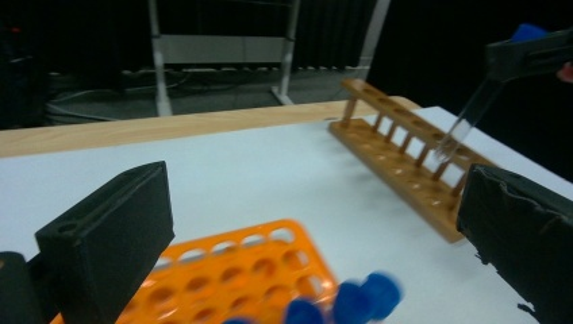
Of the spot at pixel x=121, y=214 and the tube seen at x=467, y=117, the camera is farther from the tube seen at x=467, y=117.
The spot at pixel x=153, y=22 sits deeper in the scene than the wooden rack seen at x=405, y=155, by 100.7 centimeters.
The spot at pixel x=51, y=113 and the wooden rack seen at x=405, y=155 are 175.1 centimeters apart.
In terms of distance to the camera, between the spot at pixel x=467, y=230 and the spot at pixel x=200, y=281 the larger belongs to the spot at pixel x=200, y=281.
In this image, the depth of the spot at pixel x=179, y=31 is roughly 178.9 centimeters.
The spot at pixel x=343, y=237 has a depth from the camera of 30.0 centimeters.
